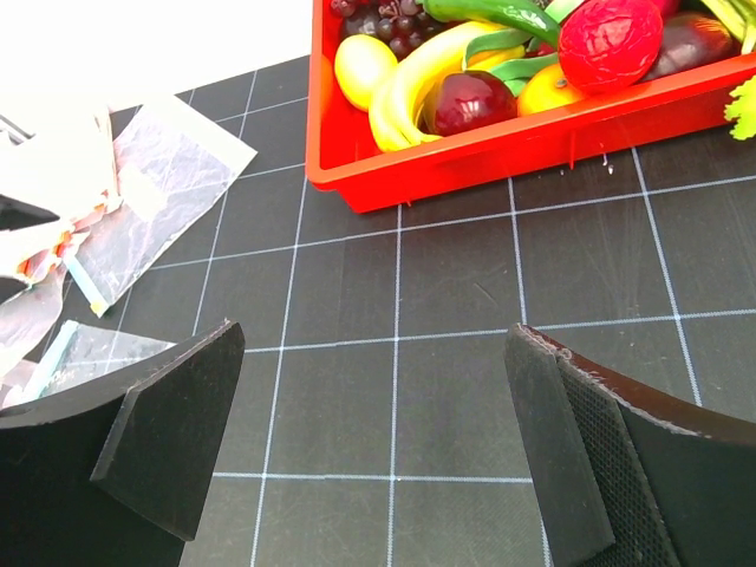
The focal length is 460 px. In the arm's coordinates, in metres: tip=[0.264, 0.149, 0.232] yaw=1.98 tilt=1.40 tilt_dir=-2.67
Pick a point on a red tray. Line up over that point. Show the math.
Red tray: pixel (678, 105)
Spot straight below the gripper: (483, 449)
Offset right in the image ≈ 0.178 m
Offset up in the image ≈ 0.227 m
Image right, in the arm's axes = (cos(yaw), sin(yaw)) = (cos(1.98), sin(1.98)) = (-0.398, 0.917)
Image up, in the arm's axes = (-sin(yaw), cos(yaw)) = (-0.917, -0.398)
Move = offset right × image right + offset up × image up = 0.178 × (-0.398, 0.917) + 0.227 × (-0.917, -0.398) = (-0.279, 0.073) m
Goal = tip + move = (0.264, 0.149) + (-0.279, 0.073) = (-0.015, 0.222) m
Distance to move = √((-0.279)² + 0.073²) = 0.288 m
Lined up to begin with (within 0.02 m)? 0.288 ≥ 0.02, so no
